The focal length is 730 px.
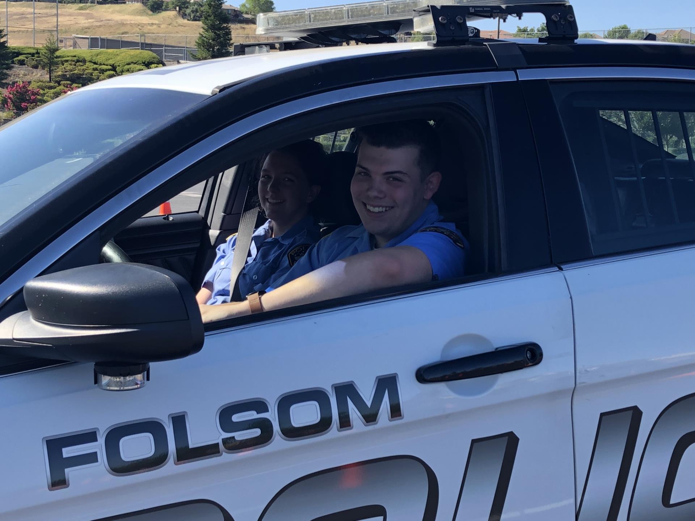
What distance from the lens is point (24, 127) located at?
2.01 metres

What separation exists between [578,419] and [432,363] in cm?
37

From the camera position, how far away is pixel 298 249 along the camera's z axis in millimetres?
2598

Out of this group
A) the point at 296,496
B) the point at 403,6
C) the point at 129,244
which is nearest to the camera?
the point at 296,496

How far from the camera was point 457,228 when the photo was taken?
81.1 inches

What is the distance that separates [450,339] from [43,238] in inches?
32.5

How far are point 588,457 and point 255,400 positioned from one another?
75 centimetres

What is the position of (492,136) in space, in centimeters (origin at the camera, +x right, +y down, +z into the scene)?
(34, -29, 170)

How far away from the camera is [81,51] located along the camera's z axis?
68.6m

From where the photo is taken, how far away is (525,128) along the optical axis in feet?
5.62

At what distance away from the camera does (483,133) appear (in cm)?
171

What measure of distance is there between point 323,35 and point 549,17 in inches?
34.9

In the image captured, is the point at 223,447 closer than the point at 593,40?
Yes

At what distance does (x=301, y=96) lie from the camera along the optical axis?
60.9 inches

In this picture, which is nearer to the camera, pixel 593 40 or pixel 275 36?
pixel 593 40

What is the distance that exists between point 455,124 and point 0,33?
62861mm

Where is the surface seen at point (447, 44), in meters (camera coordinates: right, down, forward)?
(0.24, -0.53, 1.79)

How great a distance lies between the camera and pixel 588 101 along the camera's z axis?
6.01ft

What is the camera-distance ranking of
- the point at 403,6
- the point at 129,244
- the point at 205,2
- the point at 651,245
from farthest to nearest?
the point at 205,2, the point at 129,244, the point at 403,6, the point at 651,245

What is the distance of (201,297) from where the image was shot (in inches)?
108

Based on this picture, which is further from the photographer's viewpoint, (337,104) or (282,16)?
(282,16)

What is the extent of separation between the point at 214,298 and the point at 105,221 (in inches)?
51.3

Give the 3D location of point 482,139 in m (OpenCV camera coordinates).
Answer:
(0.32, -0.28, 1.71)
